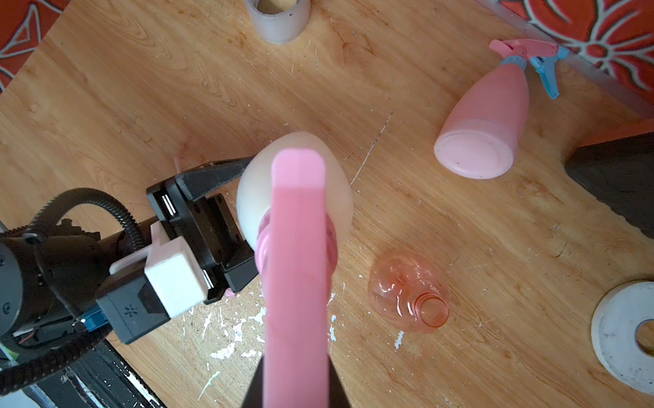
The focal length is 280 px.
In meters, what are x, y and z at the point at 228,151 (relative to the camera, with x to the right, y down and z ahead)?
(-0.152, -0.075, 0.405)

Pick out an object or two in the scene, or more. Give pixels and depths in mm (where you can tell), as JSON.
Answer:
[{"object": "all-pink spray nozzle", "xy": [296, 270], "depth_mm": 62}, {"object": "translucent orange bottle", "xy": [407, 290]}, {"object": "pink bottle", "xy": [484, 117], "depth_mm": 320}]

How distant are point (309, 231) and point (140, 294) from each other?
116 millimetres

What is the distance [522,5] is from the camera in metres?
0.425

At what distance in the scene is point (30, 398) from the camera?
0.363 meters

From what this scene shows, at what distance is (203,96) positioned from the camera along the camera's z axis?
41.2 cm

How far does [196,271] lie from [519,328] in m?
0.415

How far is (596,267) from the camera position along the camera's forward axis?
390 millimetres

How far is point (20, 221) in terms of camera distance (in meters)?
0.393

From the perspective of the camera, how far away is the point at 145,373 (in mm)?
372

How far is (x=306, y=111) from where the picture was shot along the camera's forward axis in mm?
410

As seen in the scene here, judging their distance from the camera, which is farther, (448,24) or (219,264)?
(448,24)

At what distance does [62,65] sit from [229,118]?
0.311 m

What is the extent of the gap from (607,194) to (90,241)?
537mm

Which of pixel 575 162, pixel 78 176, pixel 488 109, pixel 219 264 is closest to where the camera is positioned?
pixel 219 264

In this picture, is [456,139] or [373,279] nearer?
[456,139]

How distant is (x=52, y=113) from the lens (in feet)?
1.346

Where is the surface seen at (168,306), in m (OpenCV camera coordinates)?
(-0.083, 0.050, 0.133)
